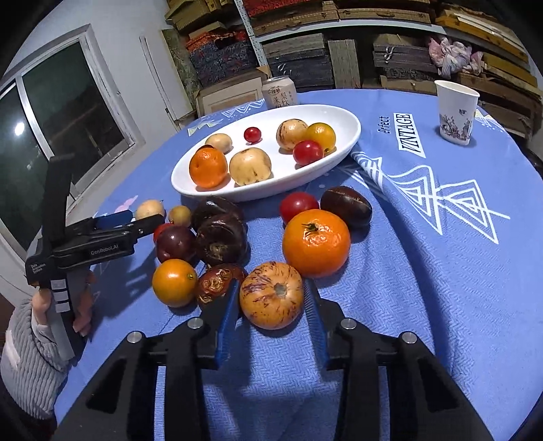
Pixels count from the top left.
Measured from the camera, the spot at pixel (289, 322) is 0.11 meters away.
Of the brown mottled fruit at (217, 283) and the red tomato at (298, 205), the more distant from the viewpoint is the red tomato.
For the purple plum at (175, 243) versus the orange-yellow tomato at (173, 282), the deeper object is the purple plum.
The depth at the smooth dark brown fruit at (346, 207) is 0.14 meters.
From the viewpoint of this photo, the green stem at (310, 227) is 0.12 meters away.
The actual distance between the spot at pixel (287, 234) and the orange-yellow tomato at (173, 282) is close to 0.09 meters.
